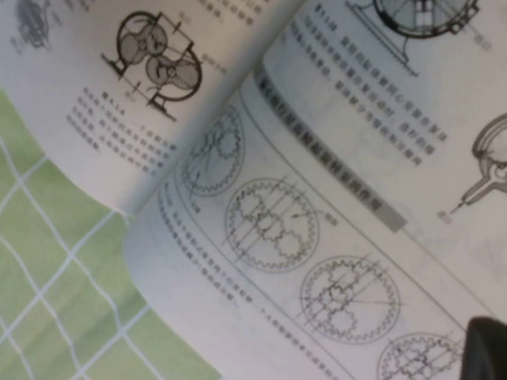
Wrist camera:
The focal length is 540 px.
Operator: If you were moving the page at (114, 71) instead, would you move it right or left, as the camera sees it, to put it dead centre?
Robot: right
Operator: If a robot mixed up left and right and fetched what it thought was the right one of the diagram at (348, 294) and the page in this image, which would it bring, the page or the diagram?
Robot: the page
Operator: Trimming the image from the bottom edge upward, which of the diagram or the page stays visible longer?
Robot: the page
